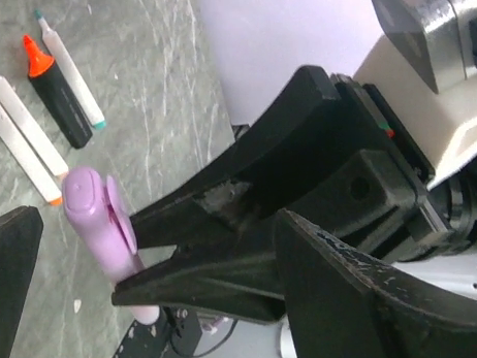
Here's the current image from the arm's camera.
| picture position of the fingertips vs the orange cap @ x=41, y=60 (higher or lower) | lower |
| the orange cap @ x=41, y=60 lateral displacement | left 4 inches |
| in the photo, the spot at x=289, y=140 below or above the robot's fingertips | above |
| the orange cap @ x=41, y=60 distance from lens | 13 inches |
